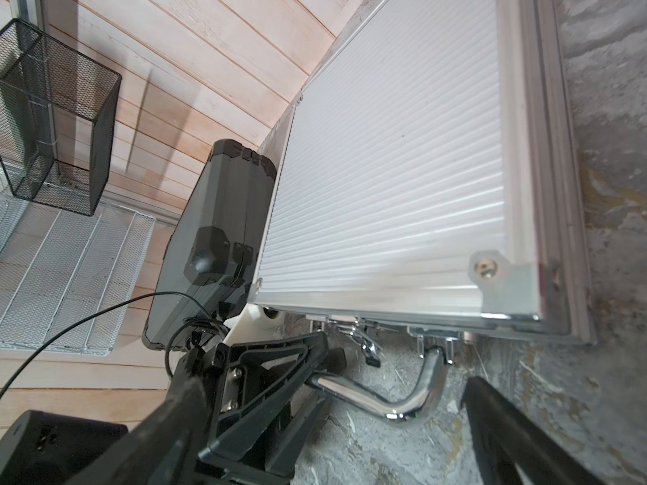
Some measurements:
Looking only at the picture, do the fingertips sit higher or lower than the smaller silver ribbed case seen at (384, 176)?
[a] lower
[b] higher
[a] lower
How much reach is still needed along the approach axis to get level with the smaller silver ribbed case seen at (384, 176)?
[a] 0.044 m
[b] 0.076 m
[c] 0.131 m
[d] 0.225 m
[b] 0.076 m
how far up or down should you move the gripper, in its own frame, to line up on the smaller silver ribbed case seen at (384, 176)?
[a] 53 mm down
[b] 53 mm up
[b] 53 mm up
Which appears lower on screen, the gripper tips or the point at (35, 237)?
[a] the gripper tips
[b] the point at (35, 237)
[a] the gripper tips
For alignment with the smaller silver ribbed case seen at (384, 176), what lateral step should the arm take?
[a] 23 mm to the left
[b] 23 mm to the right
[b] 23 mm to the right
